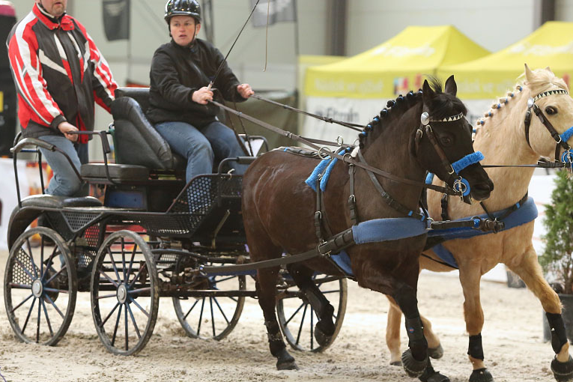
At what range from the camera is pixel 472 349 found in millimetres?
10463

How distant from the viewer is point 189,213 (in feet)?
38.1

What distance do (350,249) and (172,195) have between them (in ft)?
9.76

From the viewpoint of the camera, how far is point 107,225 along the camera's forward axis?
13.0 meters

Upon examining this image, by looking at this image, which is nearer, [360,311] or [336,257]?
[336,257]

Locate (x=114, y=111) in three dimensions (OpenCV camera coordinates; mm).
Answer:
(-1226, -563, 12477)

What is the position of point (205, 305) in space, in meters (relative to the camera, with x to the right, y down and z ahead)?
(-0.78, 1.10, 16.82)

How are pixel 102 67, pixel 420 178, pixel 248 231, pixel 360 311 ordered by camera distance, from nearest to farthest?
pixel 420 178 < pixel 248 231 < pixel 102 67 < pixel 360 311

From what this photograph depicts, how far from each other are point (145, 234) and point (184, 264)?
23.9 inches

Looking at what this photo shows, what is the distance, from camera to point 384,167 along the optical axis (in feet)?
31.6

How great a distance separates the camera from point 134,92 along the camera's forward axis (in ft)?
42.8

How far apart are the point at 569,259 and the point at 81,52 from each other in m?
4.33

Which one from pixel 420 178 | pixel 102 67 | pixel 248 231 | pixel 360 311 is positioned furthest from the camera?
pixel 360 311

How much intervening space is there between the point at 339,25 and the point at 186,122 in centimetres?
2958

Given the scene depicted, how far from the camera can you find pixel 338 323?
12.6 meters

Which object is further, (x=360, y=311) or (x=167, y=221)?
(x=360, y=311)

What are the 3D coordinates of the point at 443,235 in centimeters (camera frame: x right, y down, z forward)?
(91, 26, 1011)

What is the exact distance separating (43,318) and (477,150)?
18.0 feet

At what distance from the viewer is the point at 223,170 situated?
12.3 m

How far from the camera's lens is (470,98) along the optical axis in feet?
87.0

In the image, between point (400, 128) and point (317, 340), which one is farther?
point (317, 340)

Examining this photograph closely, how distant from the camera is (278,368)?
11.3 metres

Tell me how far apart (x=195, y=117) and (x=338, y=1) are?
29363mm
